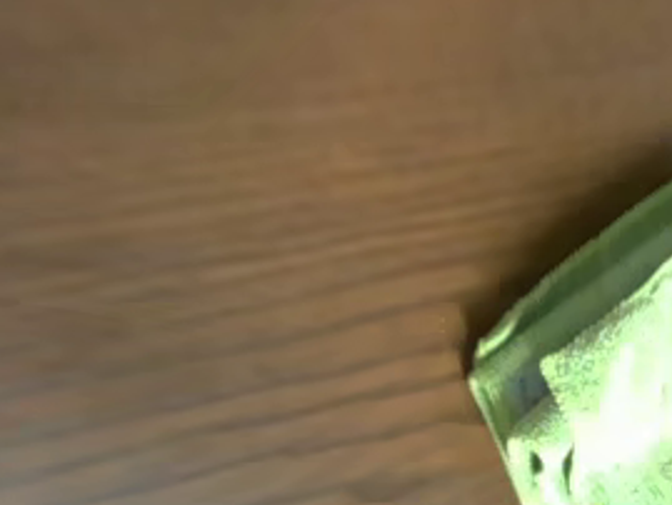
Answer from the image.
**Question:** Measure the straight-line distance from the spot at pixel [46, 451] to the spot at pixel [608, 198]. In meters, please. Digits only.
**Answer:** 0.209

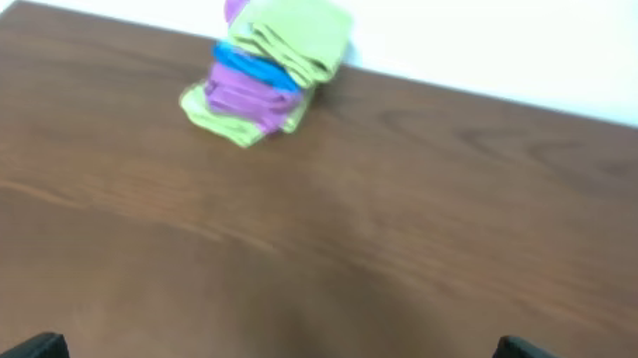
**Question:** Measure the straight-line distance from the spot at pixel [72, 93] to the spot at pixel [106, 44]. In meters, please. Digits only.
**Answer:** 0.116

